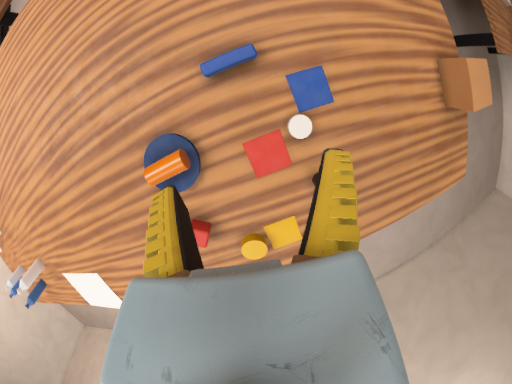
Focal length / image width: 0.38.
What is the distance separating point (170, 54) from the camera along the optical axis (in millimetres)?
360

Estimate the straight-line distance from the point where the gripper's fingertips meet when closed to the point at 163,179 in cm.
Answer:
37.2

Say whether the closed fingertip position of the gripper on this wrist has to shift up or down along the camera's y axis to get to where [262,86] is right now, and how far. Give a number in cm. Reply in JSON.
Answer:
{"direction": "up", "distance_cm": 24.2}

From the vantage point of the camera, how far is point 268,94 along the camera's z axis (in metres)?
0.423

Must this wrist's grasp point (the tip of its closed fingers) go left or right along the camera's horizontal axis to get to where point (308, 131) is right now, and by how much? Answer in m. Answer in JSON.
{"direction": "right", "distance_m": 0.134}

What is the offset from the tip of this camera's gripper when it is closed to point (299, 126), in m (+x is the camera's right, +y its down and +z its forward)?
(0.110, -0.152, 0.305)

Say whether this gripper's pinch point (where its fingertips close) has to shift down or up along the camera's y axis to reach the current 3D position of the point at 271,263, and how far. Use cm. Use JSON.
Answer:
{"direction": "down", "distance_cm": 2.8}

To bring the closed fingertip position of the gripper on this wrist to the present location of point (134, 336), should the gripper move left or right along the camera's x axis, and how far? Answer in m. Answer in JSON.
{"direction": "left", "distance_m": 0.030}

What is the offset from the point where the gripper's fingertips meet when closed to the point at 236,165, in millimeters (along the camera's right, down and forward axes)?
(-45, -61, 354)

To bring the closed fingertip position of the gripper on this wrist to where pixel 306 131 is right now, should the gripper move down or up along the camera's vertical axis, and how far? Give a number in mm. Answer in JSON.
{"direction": "up", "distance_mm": 142}

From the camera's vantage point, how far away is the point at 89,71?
1.106ft

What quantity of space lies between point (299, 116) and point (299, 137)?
0.052 meters

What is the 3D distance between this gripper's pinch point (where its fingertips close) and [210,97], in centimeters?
36.7

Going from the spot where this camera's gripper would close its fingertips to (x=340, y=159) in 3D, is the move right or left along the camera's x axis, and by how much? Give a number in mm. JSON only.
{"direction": "right", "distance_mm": 55}

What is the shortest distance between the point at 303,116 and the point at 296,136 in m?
0.053

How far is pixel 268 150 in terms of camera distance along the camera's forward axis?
478 millimetres

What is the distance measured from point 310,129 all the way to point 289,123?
5.5 centimetres

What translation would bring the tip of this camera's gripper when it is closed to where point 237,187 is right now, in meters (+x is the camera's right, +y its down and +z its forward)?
(-0.045, -0.006, 0.379)

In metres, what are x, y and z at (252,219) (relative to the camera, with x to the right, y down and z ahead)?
(-0.010, 0.080, 0.565)

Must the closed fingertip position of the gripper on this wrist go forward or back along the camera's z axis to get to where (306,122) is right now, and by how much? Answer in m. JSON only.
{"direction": "forward", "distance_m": 0.302}
